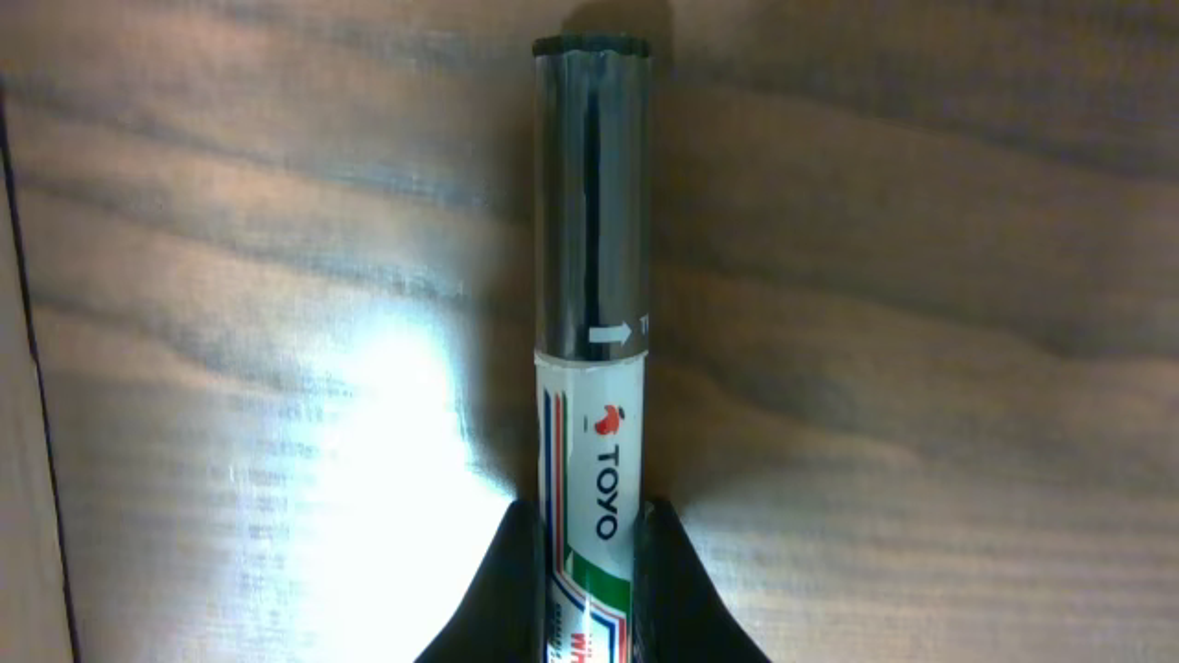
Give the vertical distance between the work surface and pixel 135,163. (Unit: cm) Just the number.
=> 0.0
